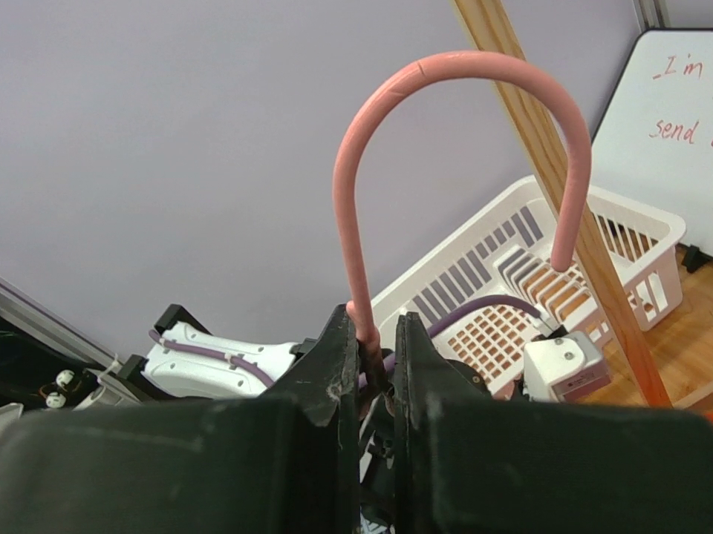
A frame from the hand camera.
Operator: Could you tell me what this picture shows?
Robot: A dark gripper holds a pink, hook-shaped rod in front of a white plastic basket, a wooden bar, some robot parts and a whiteboard with red writing.
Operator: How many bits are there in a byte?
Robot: Eight bits
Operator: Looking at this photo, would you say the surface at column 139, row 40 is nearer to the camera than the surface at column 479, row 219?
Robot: yes
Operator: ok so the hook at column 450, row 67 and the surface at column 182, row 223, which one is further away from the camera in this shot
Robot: the surface at column 182, row 223
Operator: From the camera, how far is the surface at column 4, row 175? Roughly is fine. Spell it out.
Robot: sixty-two centimetres
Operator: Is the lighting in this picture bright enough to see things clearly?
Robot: Yes, evenly and clearly lit
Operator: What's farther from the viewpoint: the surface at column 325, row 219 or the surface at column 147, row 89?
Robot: the surface at column 325, row 219
